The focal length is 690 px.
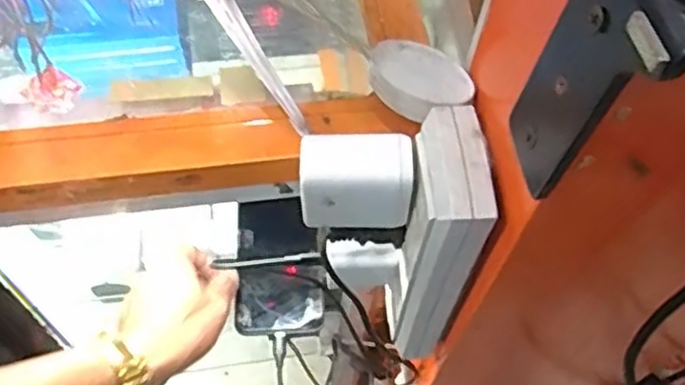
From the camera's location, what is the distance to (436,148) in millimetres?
333

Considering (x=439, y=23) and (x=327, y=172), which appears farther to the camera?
(x=439, y=23)

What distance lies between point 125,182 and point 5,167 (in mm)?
60

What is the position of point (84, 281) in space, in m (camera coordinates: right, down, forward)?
(-0.272, 0.094, 0.738)

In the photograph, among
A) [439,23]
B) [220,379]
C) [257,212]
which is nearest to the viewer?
[439,23]

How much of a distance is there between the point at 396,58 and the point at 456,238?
101mm

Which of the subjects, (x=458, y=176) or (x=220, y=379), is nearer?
(x=458, y=176)

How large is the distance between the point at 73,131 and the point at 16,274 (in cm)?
41.4

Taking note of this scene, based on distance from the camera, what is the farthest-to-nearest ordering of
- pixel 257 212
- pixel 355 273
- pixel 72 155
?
pixel 257 212 > pixel 355 273 > pixel 72 155

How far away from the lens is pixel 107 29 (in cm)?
63.3

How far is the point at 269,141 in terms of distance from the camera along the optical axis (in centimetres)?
37.5

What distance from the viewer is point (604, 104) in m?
0.211

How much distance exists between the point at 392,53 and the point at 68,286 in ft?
1.704

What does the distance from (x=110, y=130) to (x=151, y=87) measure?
37mm

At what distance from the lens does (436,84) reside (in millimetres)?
350

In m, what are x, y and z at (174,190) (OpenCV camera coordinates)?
(-0.091, -0.001, 0.377)

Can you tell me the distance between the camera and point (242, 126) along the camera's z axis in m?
0.379

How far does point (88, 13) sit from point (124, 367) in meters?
0.333

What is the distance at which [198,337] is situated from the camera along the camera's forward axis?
1.632ft

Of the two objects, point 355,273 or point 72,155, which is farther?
point 355,273

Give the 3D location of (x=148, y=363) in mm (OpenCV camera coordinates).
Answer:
(-127, 112, 458)

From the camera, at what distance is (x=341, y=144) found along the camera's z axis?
1.132 ft

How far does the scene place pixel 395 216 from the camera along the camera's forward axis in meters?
0.364
